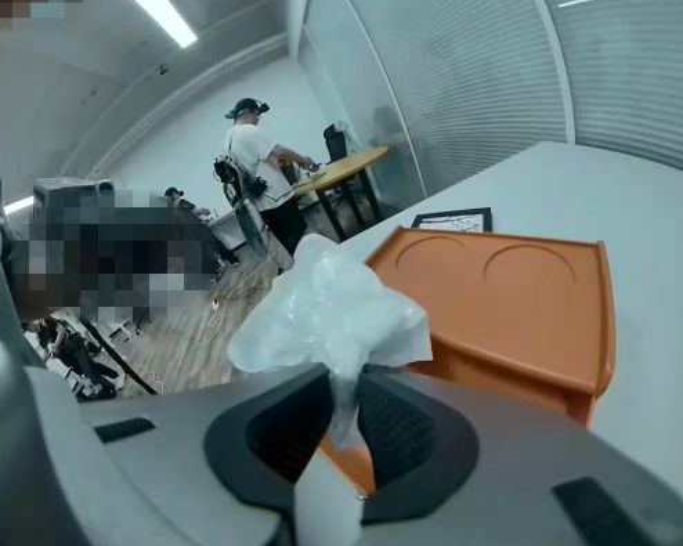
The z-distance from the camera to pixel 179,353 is 86.1 inches.
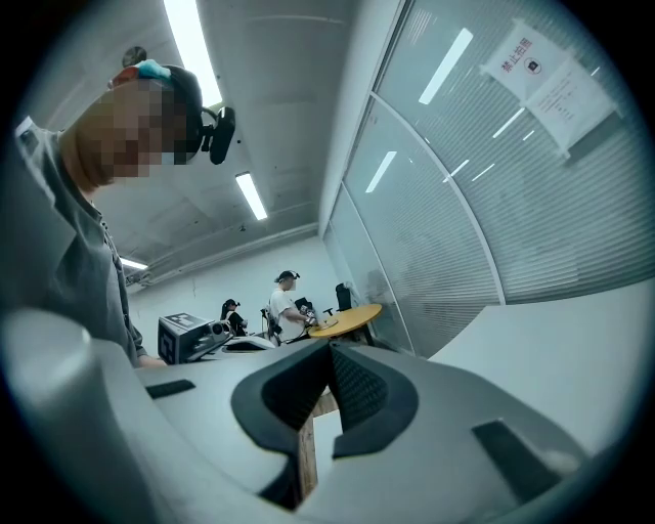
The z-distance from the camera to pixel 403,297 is 56.8 inches.
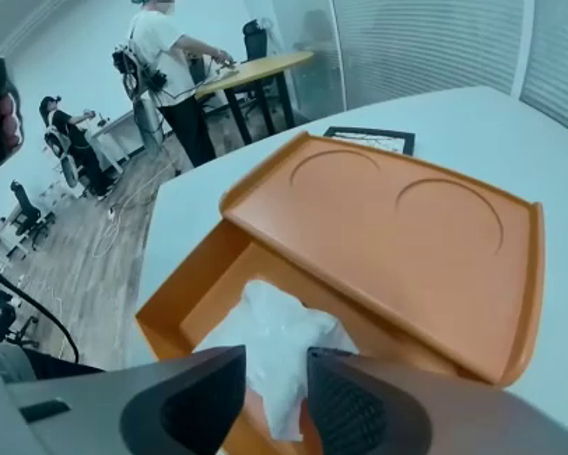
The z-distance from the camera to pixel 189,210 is 13.5 inches.
